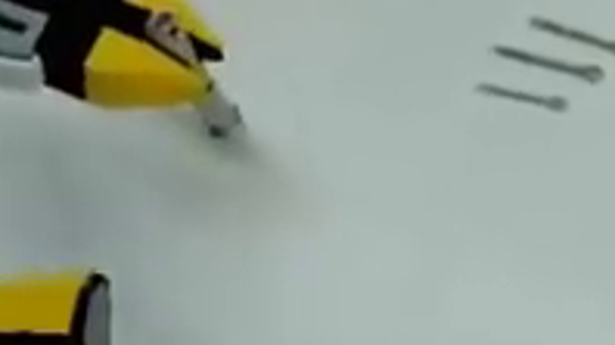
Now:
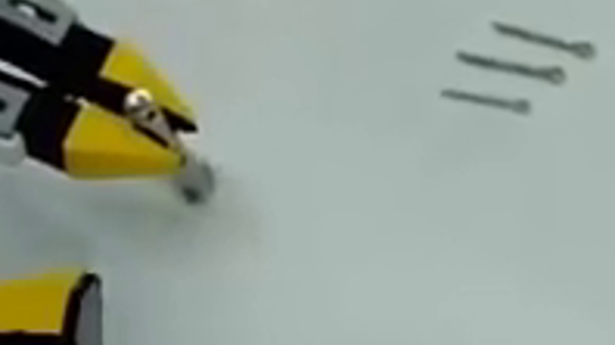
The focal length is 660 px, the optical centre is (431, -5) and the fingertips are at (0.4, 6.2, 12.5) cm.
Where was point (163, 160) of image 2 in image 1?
[187, 83]
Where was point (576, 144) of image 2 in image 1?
[608, 142]
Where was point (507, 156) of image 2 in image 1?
[540, 152]
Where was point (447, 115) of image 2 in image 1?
[480, 108]
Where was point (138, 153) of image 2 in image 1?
[161, 75]
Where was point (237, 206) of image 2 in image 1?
[264, 164]
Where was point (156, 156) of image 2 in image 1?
[180, 79]
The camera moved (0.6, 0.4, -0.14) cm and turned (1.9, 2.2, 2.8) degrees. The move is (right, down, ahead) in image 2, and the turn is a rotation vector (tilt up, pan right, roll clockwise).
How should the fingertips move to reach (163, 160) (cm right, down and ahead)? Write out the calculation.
In image 1: (187, 83)
Lens distortion: too large to triangulate
Depth ≈ 23.7 cm
Right of the camera ≈ -10.5 cm
Down from the camera ≈ 6.4 cm
Offset = (right, down, depth) − fingertips = (-10.5, 6.4, 23.7) − (0.4, 6.2, 12.5) = (-10.9, 0.2, 11.2) cm
If I closed now, would that point be between the fingertips? no
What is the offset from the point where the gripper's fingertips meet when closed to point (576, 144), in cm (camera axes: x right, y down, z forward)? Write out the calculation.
In image 1: (608, 142)
Lens distortion: too large to triangulate
Depth ≈ 27.1 cm
Right of the camera ≈ 6.1 cm
Down from the camera ≈ 6.3 cm
Offset = (right, down, depth) − fingertips = (6.1, 6.3, 27.1) − (0.4, 6.2, 12.5) = (5.7, 0.1, 14.6) cm
If I closed now, would that point be between the fingertips? no
